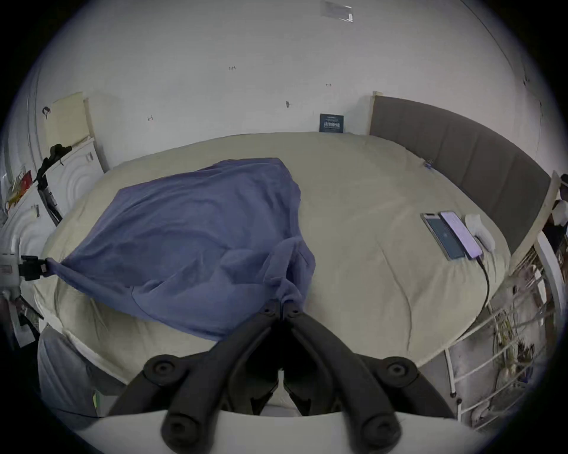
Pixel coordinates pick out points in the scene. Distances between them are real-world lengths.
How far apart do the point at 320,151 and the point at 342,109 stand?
678 mm

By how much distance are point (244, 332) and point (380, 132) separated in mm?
1186

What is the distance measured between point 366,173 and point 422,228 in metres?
0.240

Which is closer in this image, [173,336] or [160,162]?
[173,336]

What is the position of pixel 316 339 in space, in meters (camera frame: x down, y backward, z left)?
(0.050, -0.064, -0.014)

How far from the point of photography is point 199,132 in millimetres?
935

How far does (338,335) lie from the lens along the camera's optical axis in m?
0.169

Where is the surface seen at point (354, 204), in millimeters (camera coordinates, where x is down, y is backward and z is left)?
(-50, -346, -154)

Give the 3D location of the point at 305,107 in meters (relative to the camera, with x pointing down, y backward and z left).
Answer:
(-0.793, -0.923, -0.143)

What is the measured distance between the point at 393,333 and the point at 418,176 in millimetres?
540

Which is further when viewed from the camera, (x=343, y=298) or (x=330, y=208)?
(x=330, y=208)

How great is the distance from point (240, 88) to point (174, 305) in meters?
1.159

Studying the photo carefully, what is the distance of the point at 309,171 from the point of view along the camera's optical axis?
0.458 meters

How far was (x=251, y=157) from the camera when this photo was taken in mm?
566

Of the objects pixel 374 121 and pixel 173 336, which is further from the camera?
pixel 374 121

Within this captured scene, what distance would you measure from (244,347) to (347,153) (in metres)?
0.684

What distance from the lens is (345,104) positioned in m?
0.912

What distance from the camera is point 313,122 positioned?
0.998 metres

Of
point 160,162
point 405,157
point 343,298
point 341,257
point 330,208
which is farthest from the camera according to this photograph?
point 160,162

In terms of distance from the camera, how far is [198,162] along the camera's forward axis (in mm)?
566

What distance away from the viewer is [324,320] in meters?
0.185

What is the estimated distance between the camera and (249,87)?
799mm

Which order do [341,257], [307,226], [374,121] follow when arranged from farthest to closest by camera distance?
[374,121]
[307,226]
[341,257]
